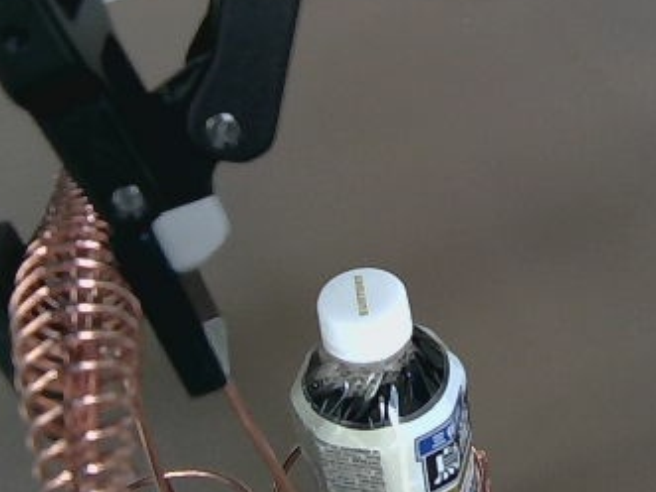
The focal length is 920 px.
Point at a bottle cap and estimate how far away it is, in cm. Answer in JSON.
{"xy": [361, 304], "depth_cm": 30.4}
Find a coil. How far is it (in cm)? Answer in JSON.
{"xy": [72, 308], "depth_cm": 18.7}
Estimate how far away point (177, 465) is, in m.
0.565
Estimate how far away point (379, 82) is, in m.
0.903
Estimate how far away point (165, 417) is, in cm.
60.1
